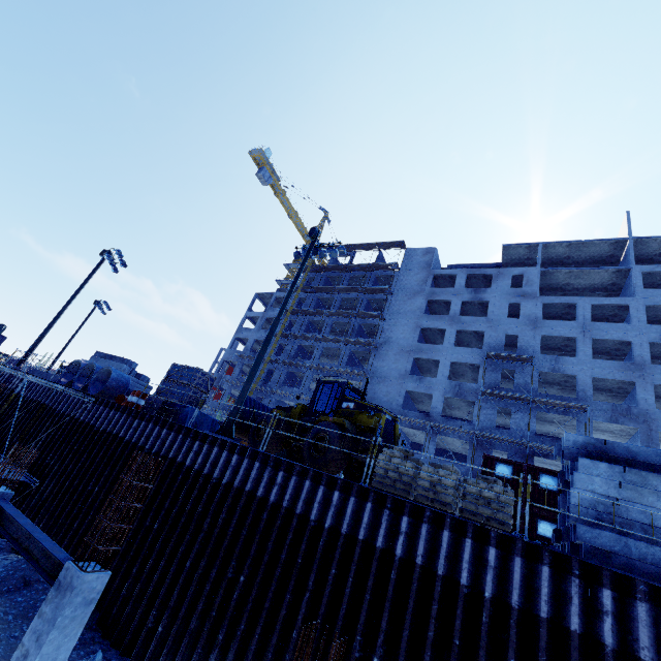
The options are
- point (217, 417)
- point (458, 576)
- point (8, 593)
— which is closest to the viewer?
point (458, 576)

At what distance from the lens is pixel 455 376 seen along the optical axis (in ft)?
129

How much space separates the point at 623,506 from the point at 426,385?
2782 centimetres

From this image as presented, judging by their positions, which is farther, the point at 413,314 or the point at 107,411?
the point at 413,314

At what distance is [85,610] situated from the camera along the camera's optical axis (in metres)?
6.20

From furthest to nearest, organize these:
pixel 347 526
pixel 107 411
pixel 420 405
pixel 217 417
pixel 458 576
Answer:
1. pixel 217 417
2. pixel 420 405
3. pixel 107 411
4. pixel 347 526
5. pixel 458 576

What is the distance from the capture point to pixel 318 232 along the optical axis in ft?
58.3

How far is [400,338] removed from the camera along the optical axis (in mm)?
39312

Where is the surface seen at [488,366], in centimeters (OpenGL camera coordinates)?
(1594, -360, -3344)

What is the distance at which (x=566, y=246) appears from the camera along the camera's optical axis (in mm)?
37812

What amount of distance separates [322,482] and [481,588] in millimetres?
4478

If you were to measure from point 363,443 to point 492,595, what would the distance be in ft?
19.0

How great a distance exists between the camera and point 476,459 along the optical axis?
29.5m

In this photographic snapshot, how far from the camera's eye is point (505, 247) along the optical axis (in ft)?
133

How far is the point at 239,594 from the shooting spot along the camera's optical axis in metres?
9.04

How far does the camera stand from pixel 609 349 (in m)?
32.3

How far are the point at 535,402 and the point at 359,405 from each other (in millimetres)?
23228

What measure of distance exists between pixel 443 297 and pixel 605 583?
1399 inches

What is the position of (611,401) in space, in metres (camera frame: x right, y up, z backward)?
(27.86, -7.00, -32.72)

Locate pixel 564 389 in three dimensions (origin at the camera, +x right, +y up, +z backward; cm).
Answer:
(2391, -607, -3378)

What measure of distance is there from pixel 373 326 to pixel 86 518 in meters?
35.3

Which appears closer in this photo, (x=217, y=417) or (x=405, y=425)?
(x=405, y=425)

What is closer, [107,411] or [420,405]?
[107,411]
